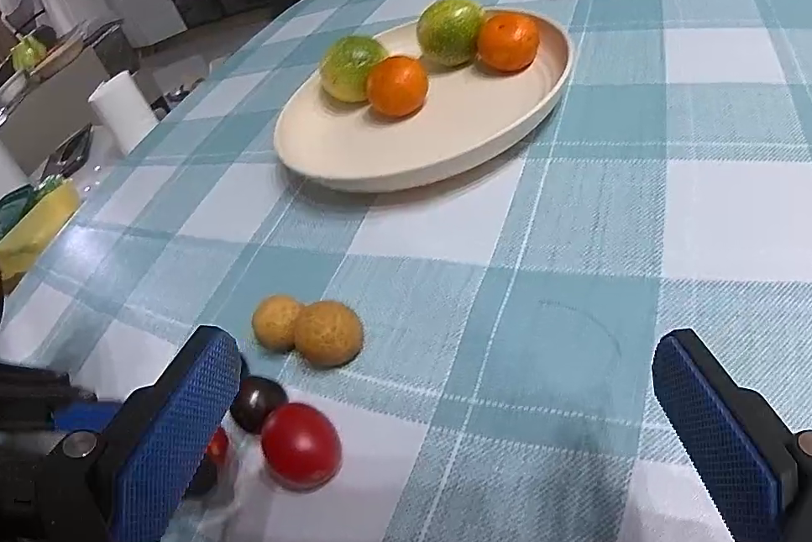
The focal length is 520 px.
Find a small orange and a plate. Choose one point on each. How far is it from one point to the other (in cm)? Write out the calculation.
Small orange: pixel (396, 84), depth ~ 31.3 cm
Plate: pixel (475, 111), depth ~ 31.5 cm
Gap in the image plane ~ 5.2 cm
Depth gap = 31.5 - 31.3 = 0.2 cm
Total distance = sqrt(gap in the image plane**2 + depth gap**2) = sqrt(5.2**2 + 0.2**2) = 5.2 cm
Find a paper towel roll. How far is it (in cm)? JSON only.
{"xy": [117, 103], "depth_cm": 61.2}
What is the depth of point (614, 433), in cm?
15.2
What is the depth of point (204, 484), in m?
0.15
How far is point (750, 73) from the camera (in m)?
0.27
